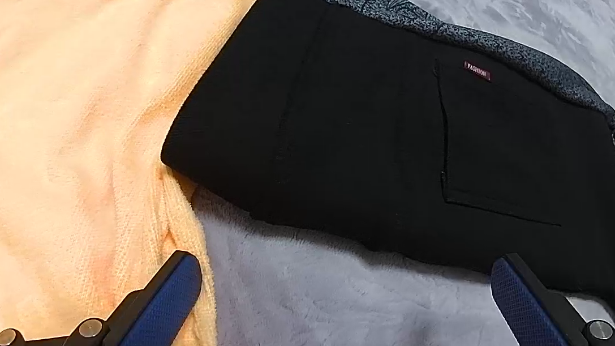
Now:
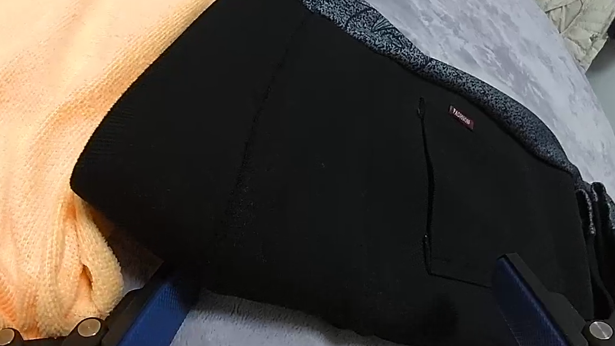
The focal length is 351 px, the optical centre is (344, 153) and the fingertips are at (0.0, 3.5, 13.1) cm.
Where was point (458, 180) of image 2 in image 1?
[474, 125]
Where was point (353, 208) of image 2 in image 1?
[374, 153]
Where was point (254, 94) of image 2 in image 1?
[287, 77]
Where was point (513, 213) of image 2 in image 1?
[535, 151]
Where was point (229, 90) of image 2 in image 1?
[268, 78]
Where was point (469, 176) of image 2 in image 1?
[485, 121]
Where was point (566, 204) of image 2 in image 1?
[601, 142]
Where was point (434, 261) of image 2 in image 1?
[451, 191]
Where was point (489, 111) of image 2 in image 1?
[507, 61]
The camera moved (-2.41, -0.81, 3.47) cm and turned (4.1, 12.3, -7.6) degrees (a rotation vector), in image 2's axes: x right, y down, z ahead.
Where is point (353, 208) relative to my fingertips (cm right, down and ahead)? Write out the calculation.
Match in image 1: (374, 153)
Lens distortion: small
Corrected for the turn = (374, 153) rotated by (-4.1, -12.3, 7.6) degrees = (297, 177)
Disparity in x = 297 − 353 = -56 px
Pixels from centre = 297 − 344 = -47 px
Depth = (focal length × move right − pixels from centre × move ahead) / disparity = (351 × (-2.41) − (-47) × 3.47) / (-56) = (-845.91 − (-163.09)) / (-56) = -682.82 / (-56) = 12.2 cm
Right of the camera = (x − centre x) × depth / focal length = (353 − 344) × 12.2 / 351 = 0.3 cm
Down from the camera = (y − centre y) × depth / focal length = (208 − 153) × 12.2 / 351 = 1.9 cm
Offset = (right, down, depth) − fingertips = (0.3, 1.9, 12.2) − (0.0, 3.5, 13.1) = (0.3, -1.6, -0.9) cm
Between the fingers? maybe
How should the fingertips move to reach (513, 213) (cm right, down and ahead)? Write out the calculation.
Match in image 1: (535, 151)
Lens distortion: too large to triangulate
Depth ≈ 19.2 cm
Right of the camera ≈ 10.2 cm
Down from the camera ≈ 3.6 cm
Offset = (right, down, depth) − fingertips = (10.2, 3.6, 19.2) − (0.0, 3.5, 13.1) = (10.2, 0.1, 6.1) cm
Between the fingers? no
